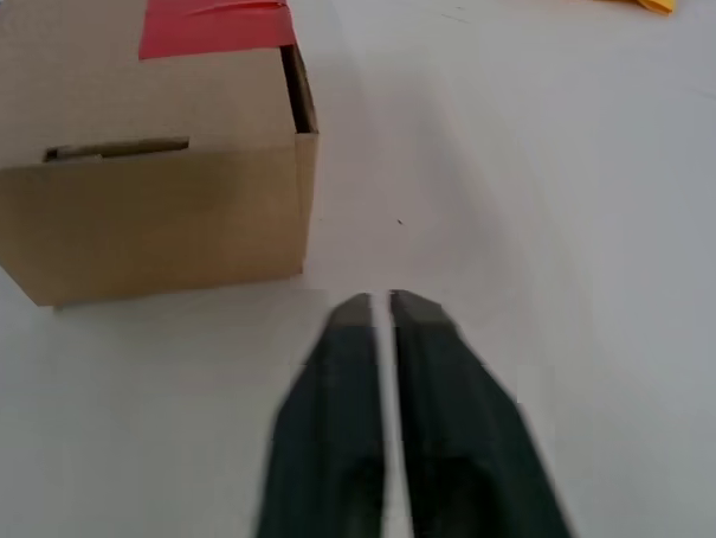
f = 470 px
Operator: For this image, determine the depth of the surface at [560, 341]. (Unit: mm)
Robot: 159 mm
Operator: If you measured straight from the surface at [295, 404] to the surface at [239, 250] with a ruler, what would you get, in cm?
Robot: 9.2 cm
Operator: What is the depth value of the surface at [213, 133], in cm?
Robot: 12.2 cm
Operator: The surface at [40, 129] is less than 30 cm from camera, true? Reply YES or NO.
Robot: YES
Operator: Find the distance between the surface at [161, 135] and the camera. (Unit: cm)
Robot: 12.1 cm
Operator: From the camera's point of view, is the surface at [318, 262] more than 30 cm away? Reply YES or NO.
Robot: NO
